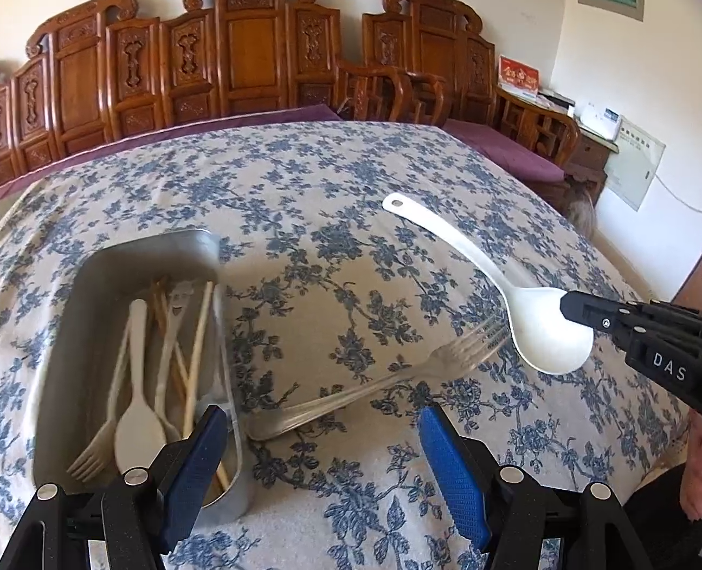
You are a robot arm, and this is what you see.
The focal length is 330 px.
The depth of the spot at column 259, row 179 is 43.3cm.
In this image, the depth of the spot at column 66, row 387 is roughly 14.8cm.
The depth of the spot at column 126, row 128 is 96.6cm.
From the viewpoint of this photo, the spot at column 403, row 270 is 31.4cm away.
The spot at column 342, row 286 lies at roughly 28.8cm from the camera.
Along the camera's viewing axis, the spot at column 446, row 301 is 29.0cm out.
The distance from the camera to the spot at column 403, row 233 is 36.3cm.
